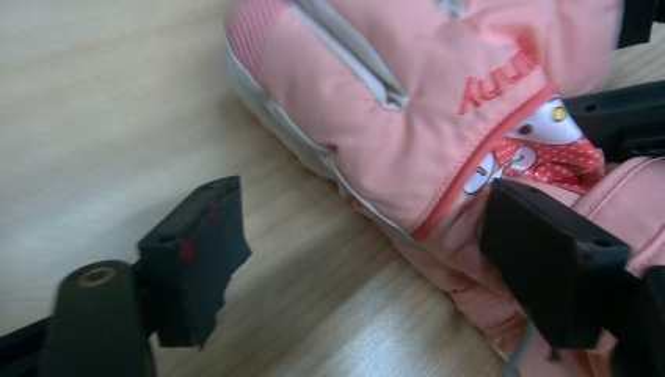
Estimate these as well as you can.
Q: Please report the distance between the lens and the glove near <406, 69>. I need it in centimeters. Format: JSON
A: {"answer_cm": 9.5}
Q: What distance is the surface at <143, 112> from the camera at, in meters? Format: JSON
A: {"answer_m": 0.121}
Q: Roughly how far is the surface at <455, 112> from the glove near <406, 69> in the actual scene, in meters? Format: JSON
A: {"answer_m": 0.018}
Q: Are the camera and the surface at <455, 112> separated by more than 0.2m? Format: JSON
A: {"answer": false}
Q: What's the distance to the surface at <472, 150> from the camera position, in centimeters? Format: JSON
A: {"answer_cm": 9.5}
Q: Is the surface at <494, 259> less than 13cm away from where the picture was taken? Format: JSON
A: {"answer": true}
